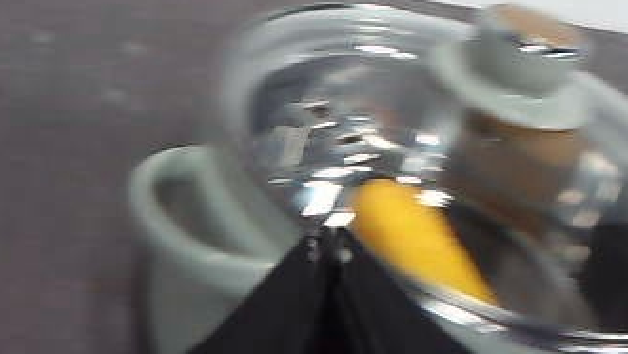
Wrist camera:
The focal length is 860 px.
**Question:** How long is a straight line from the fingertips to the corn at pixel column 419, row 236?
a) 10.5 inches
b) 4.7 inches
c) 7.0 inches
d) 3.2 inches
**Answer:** a)

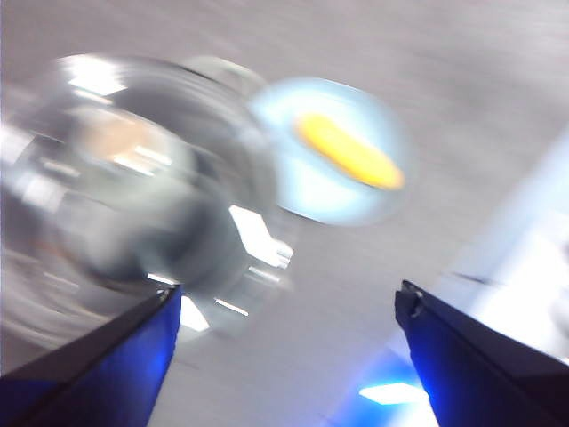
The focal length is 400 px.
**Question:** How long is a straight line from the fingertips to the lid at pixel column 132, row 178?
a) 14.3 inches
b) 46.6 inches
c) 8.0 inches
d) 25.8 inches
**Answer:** c)

